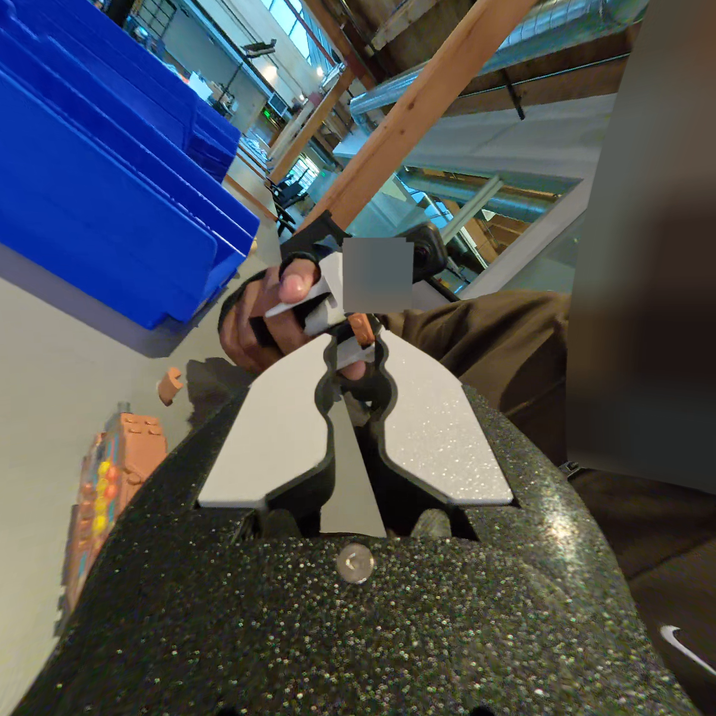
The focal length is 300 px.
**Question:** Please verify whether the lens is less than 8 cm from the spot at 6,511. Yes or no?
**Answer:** no

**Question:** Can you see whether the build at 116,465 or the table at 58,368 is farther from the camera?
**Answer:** table

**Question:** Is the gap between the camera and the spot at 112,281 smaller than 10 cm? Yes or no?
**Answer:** no

